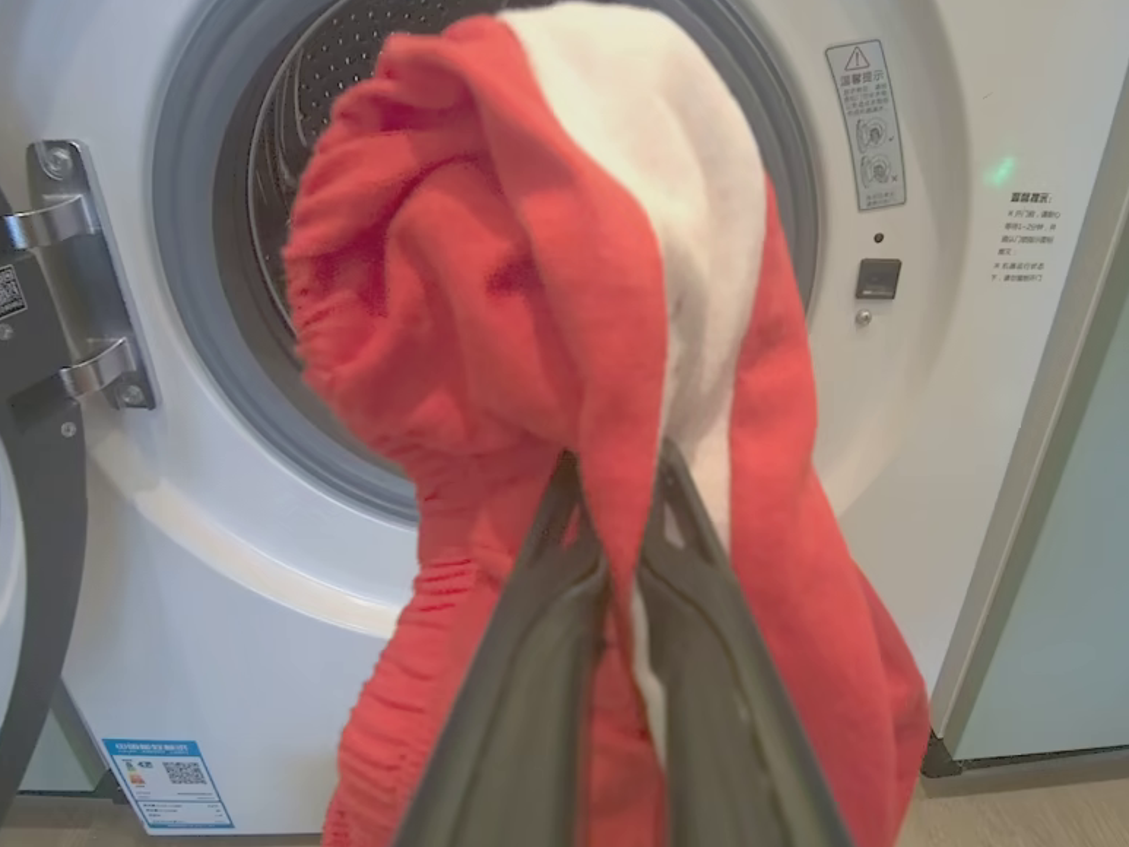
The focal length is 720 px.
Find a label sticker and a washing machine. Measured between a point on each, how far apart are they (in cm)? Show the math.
Label sticker: pixel (858, 62), depth ≈ 32.9 cm
Washing machine: pixel (46, 51), depth ≈ 30.5 cm
Offset in the image plane ≈ 36.0 cm
Depth offset = 32.9 - 30.5 = 2.4 cm
Straight-line distance = √(offset in the image plane² + depth offset²) = √(36.0² + 2.4²) = 36.1 cm
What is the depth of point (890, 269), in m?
0.375
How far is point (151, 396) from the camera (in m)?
0.380
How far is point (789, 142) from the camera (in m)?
0.344
